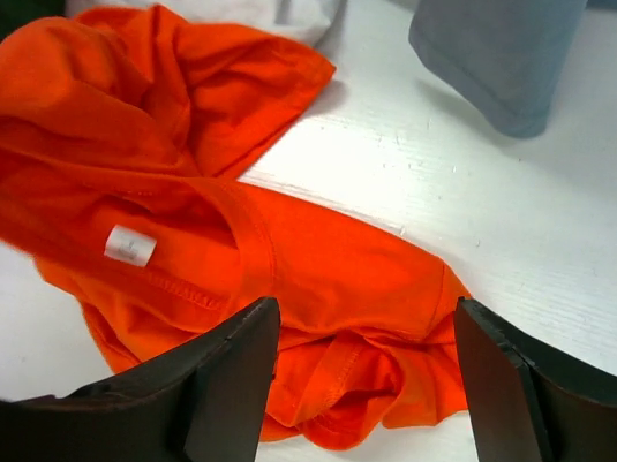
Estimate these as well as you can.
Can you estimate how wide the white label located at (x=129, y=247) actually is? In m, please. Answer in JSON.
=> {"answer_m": 0.019}
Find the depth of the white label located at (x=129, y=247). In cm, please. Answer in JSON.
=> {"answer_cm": 27.3}
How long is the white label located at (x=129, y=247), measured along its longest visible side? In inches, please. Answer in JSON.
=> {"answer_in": 1.1}
